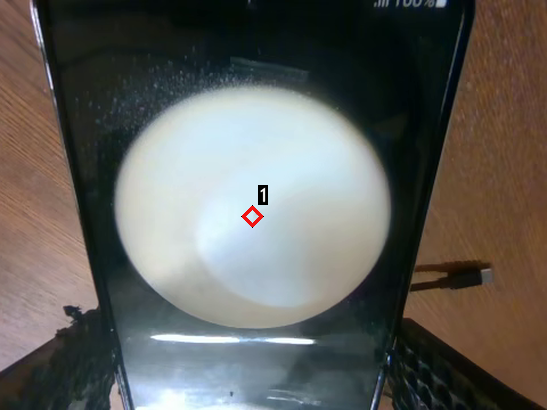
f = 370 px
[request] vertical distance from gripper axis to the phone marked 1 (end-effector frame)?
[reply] Up: 38 mm
